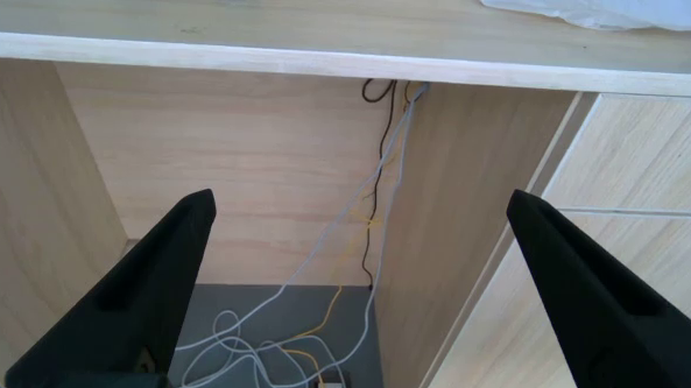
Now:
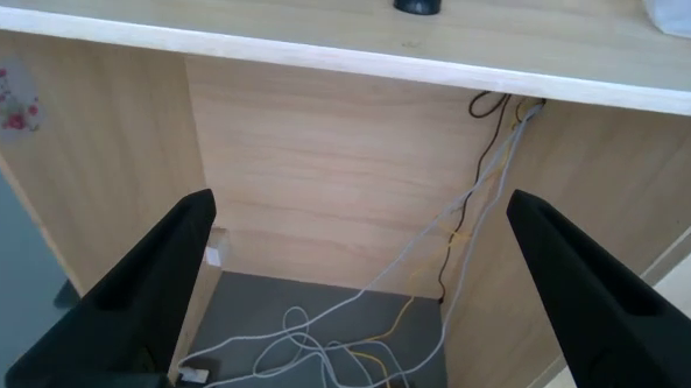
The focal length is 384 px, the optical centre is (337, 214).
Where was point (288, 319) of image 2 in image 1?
[219, 324]
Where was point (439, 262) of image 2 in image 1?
[364, 250]
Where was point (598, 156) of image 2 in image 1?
[463, 130]
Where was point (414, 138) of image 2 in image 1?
[312, 127]
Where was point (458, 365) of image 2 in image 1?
[387, 349]
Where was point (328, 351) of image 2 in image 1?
[260, 352]
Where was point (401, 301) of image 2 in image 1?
[330, 292]
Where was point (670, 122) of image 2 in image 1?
[506, 90]
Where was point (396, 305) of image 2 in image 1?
[326, 297]
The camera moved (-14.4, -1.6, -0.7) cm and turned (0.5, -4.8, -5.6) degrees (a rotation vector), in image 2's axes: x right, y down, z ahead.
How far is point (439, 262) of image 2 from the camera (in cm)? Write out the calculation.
Match in image 1: (364, 250)
Lens distortion: small
Without the rotation = (364, 250) rotated by (-0.5, 4.8, 5.6) degrees = (393, 258)
Parallax in x = 393 - 439 = -46 px
Pixels from centre = 393 - 337 = 56 px
Depth = (focal length × move right - pixels from centre × move ahead) / parallax = (384 × (-14.4) - 56 × (-0.7)) / (-46) = (-5529.6 - (-39.2)) / (-46) = -5490.4 / (-46) = 119.4 cm
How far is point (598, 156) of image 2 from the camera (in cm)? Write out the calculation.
Match in image 1: (463, 130)
Lens distortion: small
Without the rotation = (463, 130) rotated by (-0.5, 4.8, 5.6) degrees = (507, 145)
Parallax in x = 507 - 598 = -91 px
Pixels from centre = 507 - 337 = 170 px
Depth = (focal length × move right - pixels from centre × move ahead) / parallax = (384 × (-14.4) - 170 × (-0.7)) / (-91) = (-5529.6 - (-119)) / (-91) = -5410.6 / (-91) = 59.5 cm
